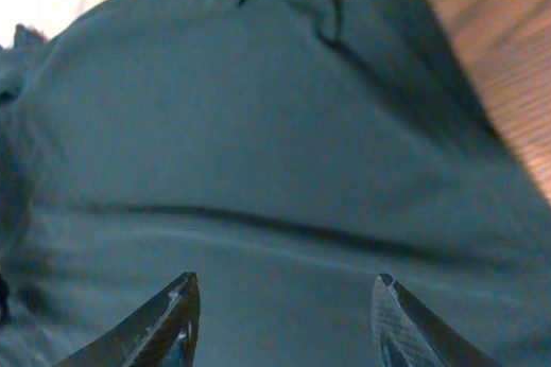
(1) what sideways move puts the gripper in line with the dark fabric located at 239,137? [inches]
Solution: 1.5 left
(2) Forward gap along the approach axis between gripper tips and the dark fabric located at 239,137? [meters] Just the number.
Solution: 0.179
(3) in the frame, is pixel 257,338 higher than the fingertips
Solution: no
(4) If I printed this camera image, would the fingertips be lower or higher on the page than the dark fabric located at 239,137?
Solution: lower
